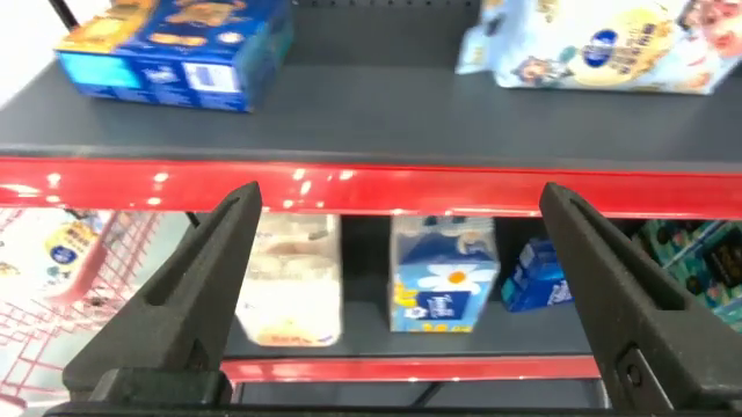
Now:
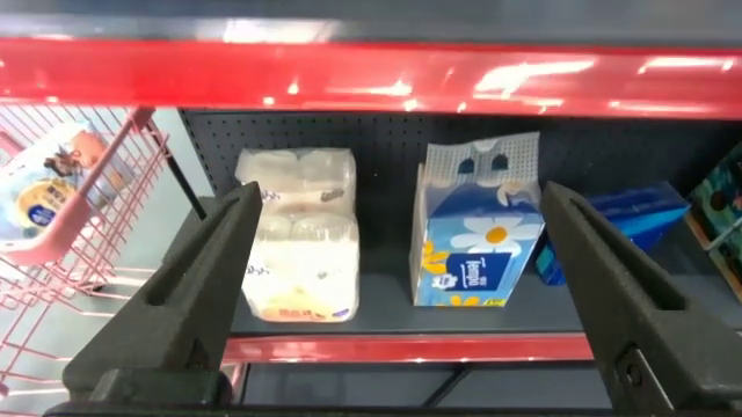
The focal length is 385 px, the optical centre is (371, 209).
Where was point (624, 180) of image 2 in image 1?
hidden
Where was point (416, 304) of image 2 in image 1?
[393, 330]
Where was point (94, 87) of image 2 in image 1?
[125, 199]
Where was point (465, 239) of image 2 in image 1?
[430, 280]
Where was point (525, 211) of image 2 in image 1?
[481, 259]
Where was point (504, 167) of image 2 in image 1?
[463, 220]
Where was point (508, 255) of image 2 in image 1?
[468, 293]
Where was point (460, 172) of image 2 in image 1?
[426, 224]
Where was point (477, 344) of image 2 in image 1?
[445, 366]
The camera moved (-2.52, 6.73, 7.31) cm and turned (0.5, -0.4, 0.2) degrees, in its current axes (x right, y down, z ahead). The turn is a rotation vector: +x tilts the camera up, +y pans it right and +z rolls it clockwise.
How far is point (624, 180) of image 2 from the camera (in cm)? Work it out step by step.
Match in image 1: hidden, so can't triangulate
Estimated depth ≈ 70.7 cm
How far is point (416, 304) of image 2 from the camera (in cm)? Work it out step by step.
Match in image 1: (393, 330)
Lens distortion: small
Without the rotation = (393, 330) rotated by (-0.5, 0.4, -0.2) degrees = (396, 334)
Shift in y = 334 - 304 = 30 px
Pixels from centre = 334 - 209 = 125 px
Depth = (focal length · move down - pixels from centre · move ahead) / shift = (385 · 6.73 - 125 · 7.31) / 30 = (2591.05 - 913.75) / 30 = 1677.3 / 30 = 55.9 cm
